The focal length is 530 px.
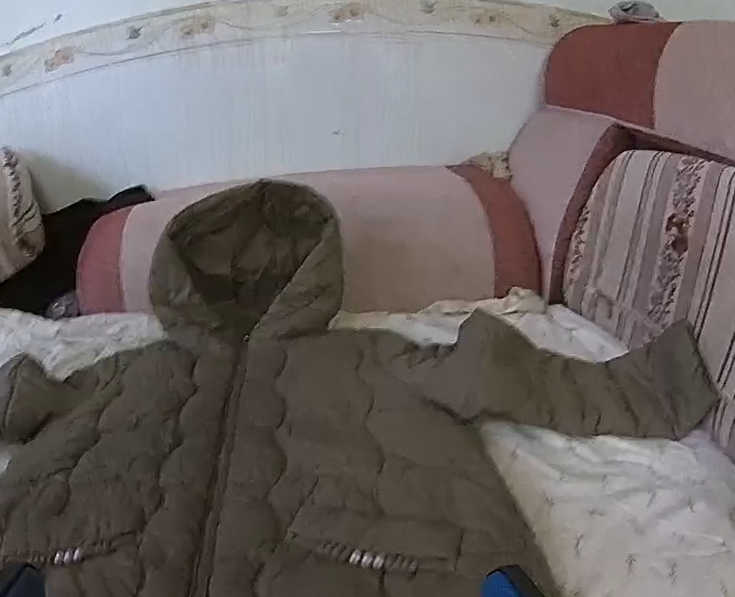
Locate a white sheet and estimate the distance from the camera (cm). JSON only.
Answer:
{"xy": [642, 524], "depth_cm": 43.6}

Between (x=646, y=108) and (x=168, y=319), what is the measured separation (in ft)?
2.764

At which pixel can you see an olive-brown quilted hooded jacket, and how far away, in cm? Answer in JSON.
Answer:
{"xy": [236, 508], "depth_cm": 42.8}

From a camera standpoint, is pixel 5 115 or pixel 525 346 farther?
pixel 5 115

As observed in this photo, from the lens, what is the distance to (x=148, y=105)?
100.5cm

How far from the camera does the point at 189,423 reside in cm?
54.8

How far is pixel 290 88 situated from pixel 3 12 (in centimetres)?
68.0

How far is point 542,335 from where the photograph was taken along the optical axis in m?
0.815

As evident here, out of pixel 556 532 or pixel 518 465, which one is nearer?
pixel 556 532

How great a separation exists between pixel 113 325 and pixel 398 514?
610mm

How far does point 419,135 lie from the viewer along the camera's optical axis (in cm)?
112.5

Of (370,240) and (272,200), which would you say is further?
(370,240)

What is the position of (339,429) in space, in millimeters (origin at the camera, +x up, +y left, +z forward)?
(-137, 28, 543)

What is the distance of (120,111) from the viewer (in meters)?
0.996

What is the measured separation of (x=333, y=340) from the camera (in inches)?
29.11

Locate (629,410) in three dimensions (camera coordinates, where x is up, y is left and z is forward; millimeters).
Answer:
(-120, -336, 601)

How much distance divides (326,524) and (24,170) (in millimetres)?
886

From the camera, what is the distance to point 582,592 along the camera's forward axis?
0.365 metres

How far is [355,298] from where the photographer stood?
882 mm
